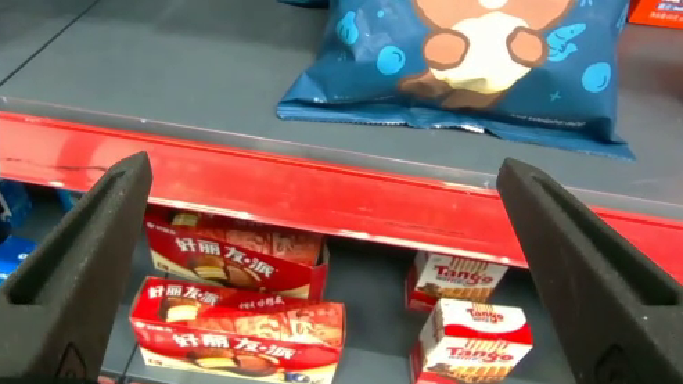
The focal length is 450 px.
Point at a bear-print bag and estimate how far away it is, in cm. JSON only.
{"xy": [474, 29], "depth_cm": 24.5}
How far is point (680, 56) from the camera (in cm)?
38.2
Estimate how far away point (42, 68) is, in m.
0.30
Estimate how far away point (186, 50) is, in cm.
32.8
